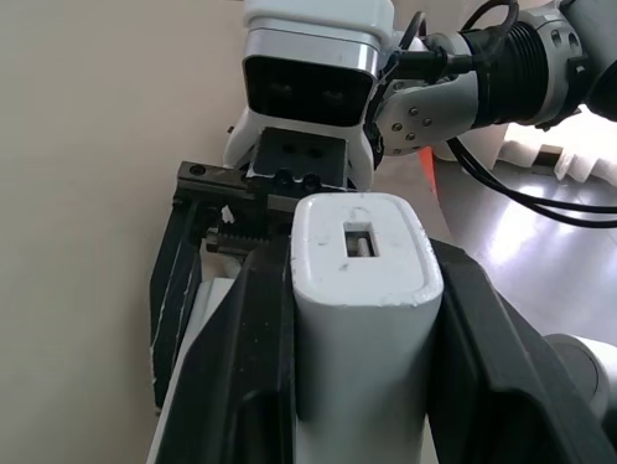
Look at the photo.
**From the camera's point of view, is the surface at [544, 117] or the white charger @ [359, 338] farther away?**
The surface at [544, 117].

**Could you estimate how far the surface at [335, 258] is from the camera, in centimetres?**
Approx. 7.7 centimetres.

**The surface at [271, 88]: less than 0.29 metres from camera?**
Yes.

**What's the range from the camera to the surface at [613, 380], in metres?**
Approx. 0.335 metres.

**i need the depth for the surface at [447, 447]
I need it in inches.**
Approx. 2.7 inches.

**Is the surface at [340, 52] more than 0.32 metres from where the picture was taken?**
No.

